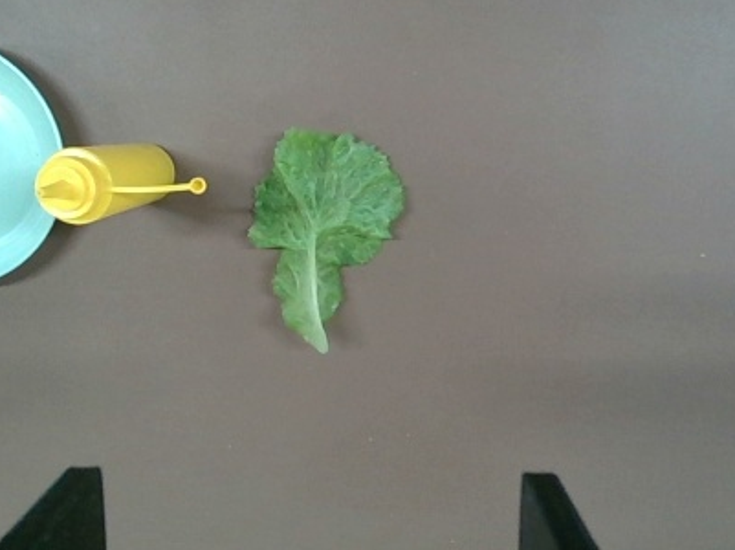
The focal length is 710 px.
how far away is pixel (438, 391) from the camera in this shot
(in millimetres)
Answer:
606 millimetres.
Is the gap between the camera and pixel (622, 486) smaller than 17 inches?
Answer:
No.
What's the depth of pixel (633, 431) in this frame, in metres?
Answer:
0.609 metres.
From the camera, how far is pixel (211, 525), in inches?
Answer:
25.1 inches.
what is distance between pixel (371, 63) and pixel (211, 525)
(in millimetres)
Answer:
420 millimetres.
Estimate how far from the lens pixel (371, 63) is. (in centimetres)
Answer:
55.0 centimetres.
